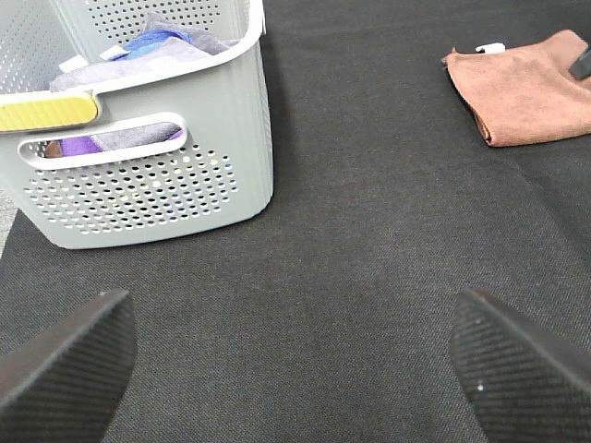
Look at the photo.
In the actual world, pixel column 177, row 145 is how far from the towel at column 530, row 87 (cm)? 39.7
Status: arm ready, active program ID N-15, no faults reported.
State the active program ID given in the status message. The active program ID is N-15.
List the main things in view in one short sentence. There is a light grey perforated basket with cloths inside, a folded brown cloth, a yellow item on the basket's rim, and two ridged gripper fingers.
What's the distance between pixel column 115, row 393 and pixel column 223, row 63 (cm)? 23.4
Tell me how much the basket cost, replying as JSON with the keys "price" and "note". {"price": null, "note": "The price can't be told from the photo."}
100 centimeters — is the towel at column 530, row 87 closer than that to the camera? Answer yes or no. yes
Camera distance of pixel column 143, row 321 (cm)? 38.6
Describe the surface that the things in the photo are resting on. They are resting on a flat surface covered with dark, woven-looking fabric.
